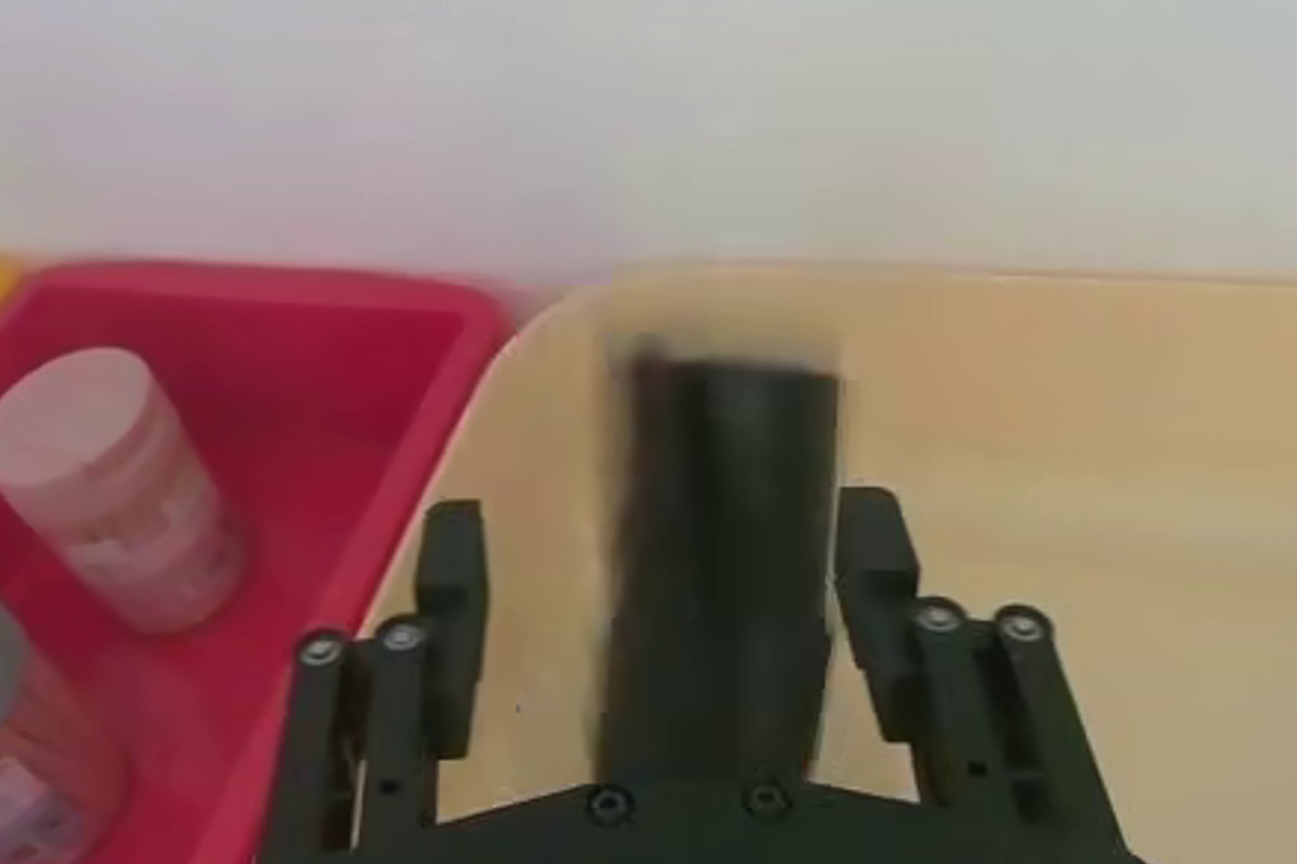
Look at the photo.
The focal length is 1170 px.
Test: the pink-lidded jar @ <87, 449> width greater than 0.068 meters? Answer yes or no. no
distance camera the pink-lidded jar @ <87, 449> about 0.312 meters
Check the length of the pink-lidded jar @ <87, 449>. about 0.089 meters
